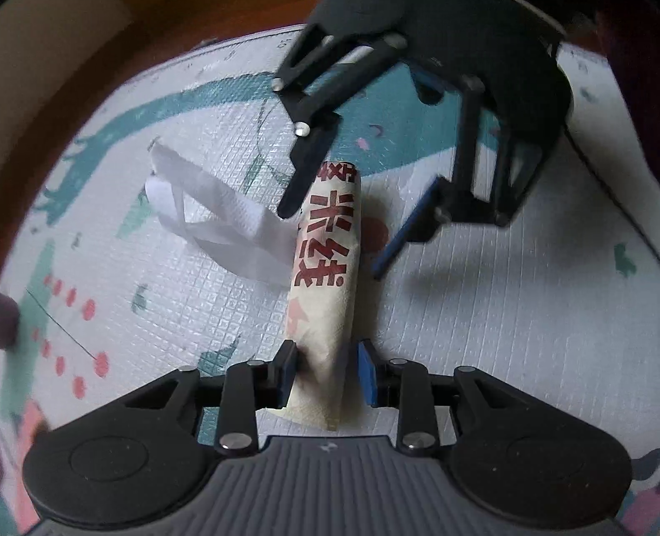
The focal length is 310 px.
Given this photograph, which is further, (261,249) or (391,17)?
(261,249)

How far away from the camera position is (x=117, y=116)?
439 mm

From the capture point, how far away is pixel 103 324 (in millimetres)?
224

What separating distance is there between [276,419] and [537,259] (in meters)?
0.182

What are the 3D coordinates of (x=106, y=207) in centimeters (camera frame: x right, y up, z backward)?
(-26.8, 7.5, -30.0)

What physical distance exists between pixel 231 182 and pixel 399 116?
0.500ft

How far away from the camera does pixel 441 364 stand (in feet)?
0.499

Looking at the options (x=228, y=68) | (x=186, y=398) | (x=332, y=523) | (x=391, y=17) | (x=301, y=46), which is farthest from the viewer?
(x=228, y=68)

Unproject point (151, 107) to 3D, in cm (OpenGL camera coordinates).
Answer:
(-28.5, 26.1, -39.3)

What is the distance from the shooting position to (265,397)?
0.098m

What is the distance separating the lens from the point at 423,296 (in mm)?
170

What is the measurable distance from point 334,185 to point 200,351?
13.6 centimetres

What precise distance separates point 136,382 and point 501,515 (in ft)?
0.785

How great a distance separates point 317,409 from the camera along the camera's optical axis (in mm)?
139

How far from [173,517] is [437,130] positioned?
0.264 m

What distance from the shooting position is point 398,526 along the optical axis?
0.035 meters

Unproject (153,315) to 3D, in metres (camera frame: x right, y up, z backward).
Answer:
(-0.137, -0.036, -0.212)

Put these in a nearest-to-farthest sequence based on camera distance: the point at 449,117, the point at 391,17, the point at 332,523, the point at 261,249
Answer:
the point at 332,523 < the point at 391,17 < the point at 261,249 < the point at 449,117

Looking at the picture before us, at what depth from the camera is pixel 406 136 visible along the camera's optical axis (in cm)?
22.5

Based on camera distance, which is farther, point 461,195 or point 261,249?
point 261,249

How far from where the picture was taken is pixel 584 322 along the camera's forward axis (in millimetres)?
137

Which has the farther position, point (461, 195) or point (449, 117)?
point (449, 117)

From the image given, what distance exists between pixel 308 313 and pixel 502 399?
10.5 centimetres
